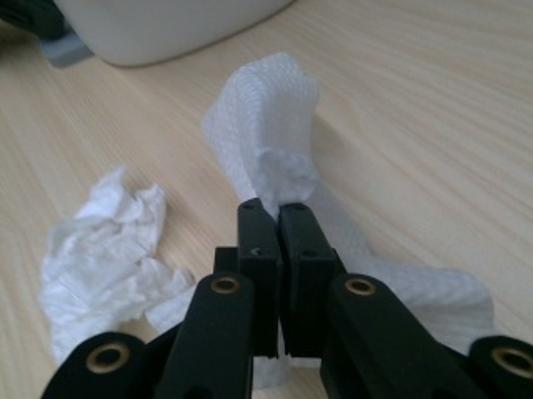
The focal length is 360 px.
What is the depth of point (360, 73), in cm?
20.4
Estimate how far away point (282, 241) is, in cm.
9.3
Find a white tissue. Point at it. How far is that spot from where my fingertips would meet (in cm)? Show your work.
Where the fingertips would meet: pixel (263, 220), depth ≈ 11.2 cm
White tissue: pixel (105, 280), depth ≈ 14.0 cm
Ahead = object depth - fingertip depth = 14.0 - 11.2 = 2.8 cm
Right of the fingertips ≈ -5.9 cm
Down from the fingertips ≈ 2.5 cm
Total distance = sqrt(ahead^2 + right^2 + down^2) = sqrt(2.8^2 + (-5.9)^2 + 2.5^2) = 7.0 cm
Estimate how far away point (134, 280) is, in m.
0.144
